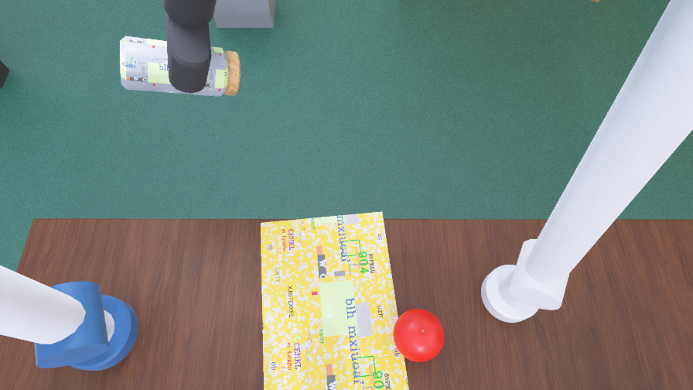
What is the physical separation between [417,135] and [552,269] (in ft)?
3.946

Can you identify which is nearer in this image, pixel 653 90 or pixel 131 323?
pixel 653 90

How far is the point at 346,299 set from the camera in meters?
0.696

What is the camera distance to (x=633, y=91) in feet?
0.904

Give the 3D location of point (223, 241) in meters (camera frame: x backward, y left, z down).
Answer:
(-0.737, 0.210, 0.078)

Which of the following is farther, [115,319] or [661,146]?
[115,319]

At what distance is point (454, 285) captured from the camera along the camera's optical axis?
708mm

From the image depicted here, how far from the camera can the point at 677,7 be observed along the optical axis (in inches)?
8.98

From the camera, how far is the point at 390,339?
670 millimetres

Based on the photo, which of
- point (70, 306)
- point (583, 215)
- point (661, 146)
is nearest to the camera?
point (661, 146)

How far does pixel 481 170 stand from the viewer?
159.8cm

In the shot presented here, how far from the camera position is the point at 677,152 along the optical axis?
5.383 ft

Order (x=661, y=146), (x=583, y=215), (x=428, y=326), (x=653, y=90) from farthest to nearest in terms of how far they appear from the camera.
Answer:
1. (x=428, y=326)
2. (x=583, y=215)
3. (x=661, y=146)
4. (x=653, y=90)

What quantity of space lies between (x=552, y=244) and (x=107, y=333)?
60.3cm

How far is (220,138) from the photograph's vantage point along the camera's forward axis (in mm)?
1647

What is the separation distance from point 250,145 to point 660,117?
148.0cm

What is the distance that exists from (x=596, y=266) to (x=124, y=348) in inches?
29.82

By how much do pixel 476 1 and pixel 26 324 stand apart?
80.82 inches

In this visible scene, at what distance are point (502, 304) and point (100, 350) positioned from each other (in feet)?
1.899

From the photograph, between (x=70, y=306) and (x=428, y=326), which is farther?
(x=428, y=326)

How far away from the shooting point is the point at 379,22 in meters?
1.916

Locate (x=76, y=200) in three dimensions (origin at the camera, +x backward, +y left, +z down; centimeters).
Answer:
(-153.0, 95.2, 1.8)

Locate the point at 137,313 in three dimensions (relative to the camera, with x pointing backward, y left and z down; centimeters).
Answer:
(-68.4, 33.0, 18.6)
